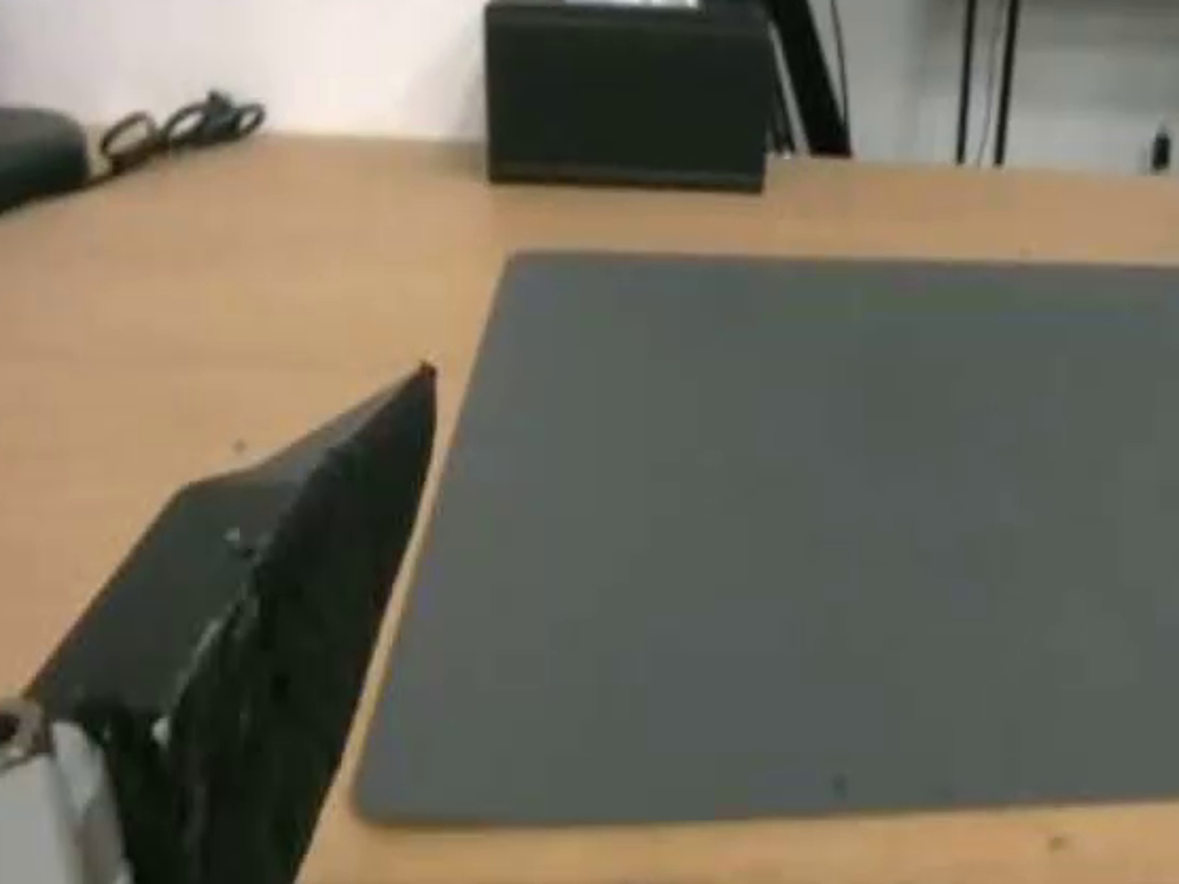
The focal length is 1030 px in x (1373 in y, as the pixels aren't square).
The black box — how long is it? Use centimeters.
19.8 cm.
